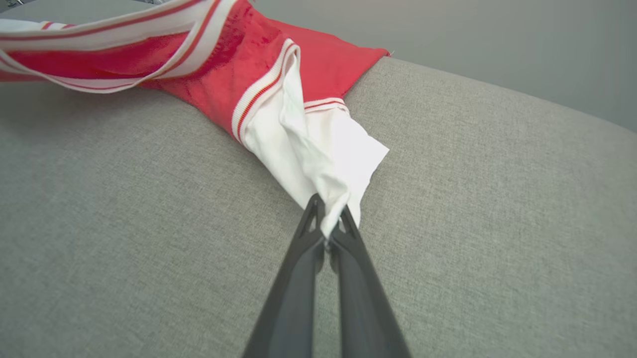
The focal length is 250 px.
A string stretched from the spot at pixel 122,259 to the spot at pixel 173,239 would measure 3.3 centimetres.
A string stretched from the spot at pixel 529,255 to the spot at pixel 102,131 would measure 34.5 centimetres.
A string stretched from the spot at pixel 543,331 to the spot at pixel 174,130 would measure 29.5 centimetres.
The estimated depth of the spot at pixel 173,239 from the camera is 15.9 centimetres.
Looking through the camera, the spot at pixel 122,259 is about 15.3 centimetres away.
